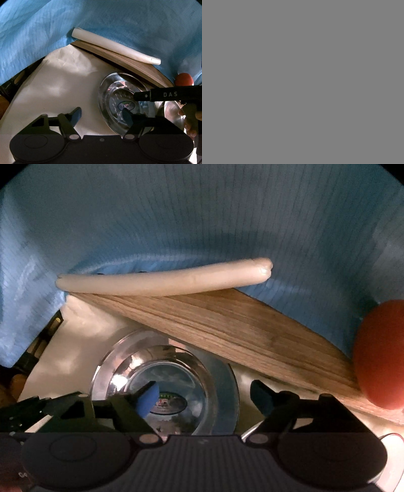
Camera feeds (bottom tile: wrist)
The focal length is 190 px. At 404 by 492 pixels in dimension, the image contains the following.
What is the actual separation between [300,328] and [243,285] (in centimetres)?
5.2

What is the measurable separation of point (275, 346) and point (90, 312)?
0.743 feet

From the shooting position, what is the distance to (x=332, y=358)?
106 millimetres

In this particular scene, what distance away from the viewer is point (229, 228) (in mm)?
120

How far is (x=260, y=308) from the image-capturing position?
132 millimetres

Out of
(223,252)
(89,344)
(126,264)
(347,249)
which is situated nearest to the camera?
(347,249)

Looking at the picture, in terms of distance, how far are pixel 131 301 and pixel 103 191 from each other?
0.340ft

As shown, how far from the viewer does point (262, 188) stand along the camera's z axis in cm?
8.2

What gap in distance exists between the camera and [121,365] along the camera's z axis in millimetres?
194

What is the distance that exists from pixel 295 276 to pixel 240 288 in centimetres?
4.4

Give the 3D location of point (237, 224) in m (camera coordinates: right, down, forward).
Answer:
(0.023, -0.079, 0.114)

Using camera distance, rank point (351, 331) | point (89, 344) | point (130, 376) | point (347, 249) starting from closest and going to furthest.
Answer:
point (347, 249) < point (351, 331) < point (130, 376) < point (89, 344)

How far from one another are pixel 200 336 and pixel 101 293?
0.114 meters

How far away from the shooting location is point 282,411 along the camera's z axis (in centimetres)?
7.1

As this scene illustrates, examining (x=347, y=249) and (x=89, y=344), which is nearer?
(x=347, y=249)

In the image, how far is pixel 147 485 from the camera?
0.034 m

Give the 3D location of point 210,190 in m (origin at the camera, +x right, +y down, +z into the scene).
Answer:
(0.004, -0.095, 0.097)

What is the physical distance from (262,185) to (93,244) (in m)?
0.161

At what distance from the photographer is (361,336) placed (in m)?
0.088

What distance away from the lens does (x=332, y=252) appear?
0.093 metres

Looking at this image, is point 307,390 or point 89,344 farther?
point 89,344

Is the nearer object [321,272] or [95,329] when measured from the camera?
[321,272]

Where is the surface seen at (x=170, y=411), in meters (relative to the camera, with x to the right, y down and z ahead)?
(-0.034, 0.073, 0.170)
